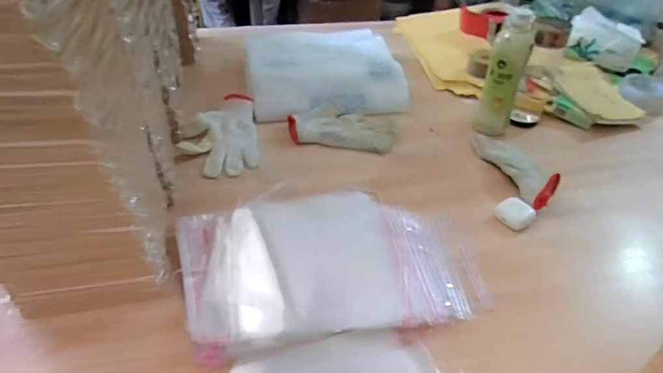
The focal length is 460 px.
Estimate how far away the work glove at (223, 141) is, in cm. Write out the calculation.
Opposite edges: (230, 93), (231, 176)
Actual size ≈ 14.1 cm
Size in the image = √((231 - 230)² + (176 - 93)²) = 83 px
Distance = focal length · actual size / size in the image = 460 · 14.1 / 83 = 78.1 cm
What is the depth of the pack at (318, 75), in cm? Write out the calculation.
Opposite edges: (247, 79), (402, 68)
Actual size ≈ 32.2 cm
Size in the image = √((402 - 247)² + (79 - 68)²) = 155 px
Distance = focal length · actual size / size in the image = 460 · 32.2 / 155 = 95.6 cm
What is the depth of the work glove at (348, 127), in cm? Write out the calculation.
Opposite edges: (287, 120), (395, 131)
Actual size ≈ 19.5 cm
Size in the image = √((395 - 287)² + (131 - 120)²) = 109 px
Distance = focal length · actual size / size in the image = 460 · 19.5 / 109 = 82.3 cm
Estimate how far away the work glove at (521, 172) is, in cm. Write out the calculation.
Opposite edges: (472, 143), (555, 191)
Actual size ≈ 15.5 cm
Size in the image = √((555 - 472)² + (191 - 143)²) = 96 px
Distance = focal length · actual size / size in the image = 460 · 15.5 / 96 = 74.3 cm
